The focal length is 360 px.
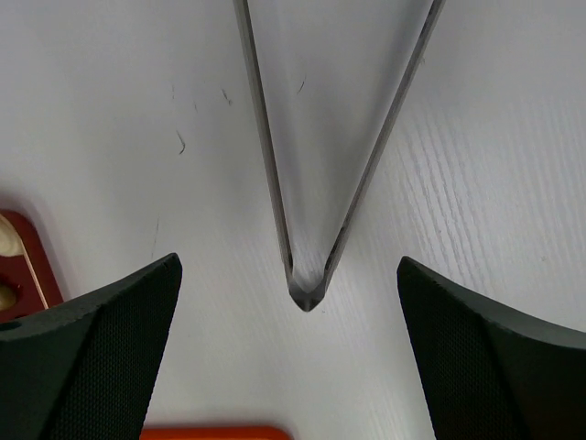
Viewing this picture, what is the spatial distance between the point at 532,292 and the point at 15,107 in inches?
13.95

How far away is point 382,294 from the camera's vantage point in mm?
236

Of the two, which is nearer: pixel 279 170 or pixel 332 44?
pixel 332 44

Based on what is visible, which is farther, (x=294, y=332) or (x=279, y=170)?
(x=294, y=332)

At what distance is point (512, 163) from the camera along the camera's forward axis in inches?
8.12

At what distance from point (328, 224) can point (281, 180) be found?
4.0 cm

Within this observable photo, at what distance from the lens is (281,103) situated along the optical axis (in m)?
0.213

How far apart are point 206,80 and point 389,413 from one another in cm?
26.0

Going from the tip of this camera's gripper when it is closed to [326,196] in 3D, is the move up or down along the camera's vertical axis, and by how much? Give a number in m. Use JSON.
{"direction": "up", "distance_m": 0.032}

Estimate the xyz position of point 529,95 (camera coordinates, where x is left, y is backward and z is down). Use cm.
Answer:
(-13.0, -19.7, -6.9)

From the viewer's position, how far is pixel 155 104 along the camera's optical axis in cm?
22.2

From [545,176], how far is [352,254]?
0.397ft

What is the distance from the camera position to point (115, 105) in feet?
0.737

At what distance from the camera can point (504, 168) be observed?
0.207m

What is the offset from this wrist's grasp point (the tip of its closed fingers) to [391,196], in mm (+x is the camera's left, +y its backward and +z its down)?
(-62, -70, -32)

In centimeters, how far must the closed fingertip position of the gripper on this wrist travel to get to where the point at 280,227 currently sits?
8.4

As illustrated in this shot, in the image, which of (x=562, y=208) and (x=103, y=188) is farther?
(x=103, y=188)

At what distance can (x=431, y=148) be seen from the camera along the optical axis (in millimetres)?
209

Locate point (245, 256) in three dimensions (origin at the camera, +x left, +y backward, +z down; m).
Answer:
(0.033, -0.240, 0.024)

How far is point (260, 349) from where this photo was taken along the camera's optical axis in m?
0.258

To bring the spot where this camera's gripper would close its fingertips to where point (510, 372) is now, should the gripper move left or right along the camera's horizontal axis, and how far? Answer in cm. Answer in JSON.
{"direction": "right", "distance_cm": 4.7}

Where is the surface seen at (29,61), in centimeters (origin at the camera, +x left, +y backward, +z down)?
(16.7, -22.4, -9.9)

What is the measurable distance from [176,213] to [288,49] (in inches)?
4.91

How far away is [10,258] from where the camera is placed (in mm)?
263
